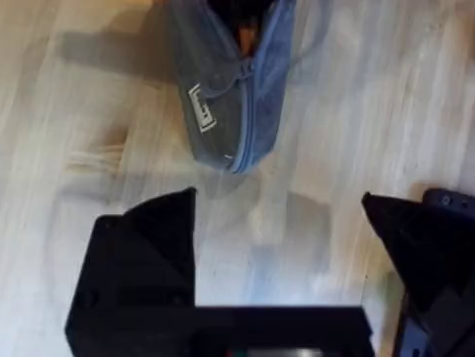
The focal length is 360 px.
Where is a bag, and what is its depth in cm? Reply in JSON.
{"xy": [233, 82], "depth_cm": 25.3}
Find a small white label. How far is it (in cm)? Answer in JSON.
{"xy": [206, 120], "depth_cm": 29.4}
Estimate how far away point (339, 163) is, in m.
0.34
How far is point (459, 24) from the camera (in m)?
0.36
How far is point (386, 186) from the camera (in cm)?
34.7
